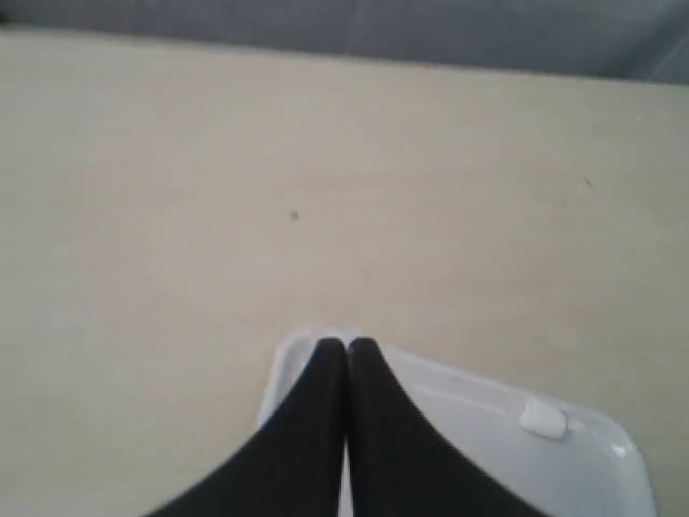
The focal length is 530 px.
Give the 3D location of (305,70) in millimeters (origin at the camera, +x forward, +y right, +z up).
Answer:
(559, -39, 172)

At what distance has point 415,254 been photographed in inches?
17.43

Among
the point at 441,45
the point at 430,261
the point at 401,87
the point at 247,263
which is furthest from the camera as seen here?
the point at 441,45

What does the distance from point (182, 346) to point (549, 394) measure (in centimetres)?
26.4

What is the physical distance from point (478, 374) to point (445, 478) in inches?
13.32

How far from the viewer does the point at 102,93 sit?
45.2 centimetres

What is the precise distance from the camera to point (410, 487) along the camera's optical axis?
2.54 inches

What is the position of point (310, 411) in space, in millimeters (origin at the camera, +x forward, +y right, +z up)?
(84, -5, -28)

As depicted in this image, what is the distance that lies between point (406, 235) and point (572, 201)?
207mm

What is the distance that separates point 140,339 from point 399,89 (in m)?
0.388

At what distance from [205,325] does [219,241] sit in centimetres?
7.0

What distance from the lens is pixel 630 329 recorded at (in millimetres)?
456

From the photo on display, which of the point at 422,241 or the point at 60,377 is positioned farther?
the point at 422,241

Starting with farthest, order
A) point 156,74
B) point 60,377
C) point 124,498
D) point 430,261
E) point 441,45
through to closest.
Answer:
1. point 441,45
2. point 156,74
3. point 430,261
4. point 60,377
5. point 124,498

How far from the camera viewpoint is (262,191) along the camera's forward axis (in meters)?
0.438

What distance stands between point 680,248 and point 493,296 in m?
0.250

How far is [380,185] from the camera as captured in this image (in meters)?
0.483

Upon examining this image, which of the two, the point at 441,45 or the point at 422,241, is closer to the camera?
the point at 422,241

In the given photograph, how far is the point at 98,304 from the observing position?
34.3cm

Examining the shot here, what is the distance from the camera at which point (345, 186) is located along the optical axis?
18.45 inches

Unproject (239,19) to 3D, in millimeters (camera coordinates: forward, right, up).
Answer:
(651, -126, 261)

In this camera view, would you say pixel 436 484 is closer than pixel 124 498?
Yes

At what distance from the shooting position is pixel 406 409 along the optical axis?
0.086 meters
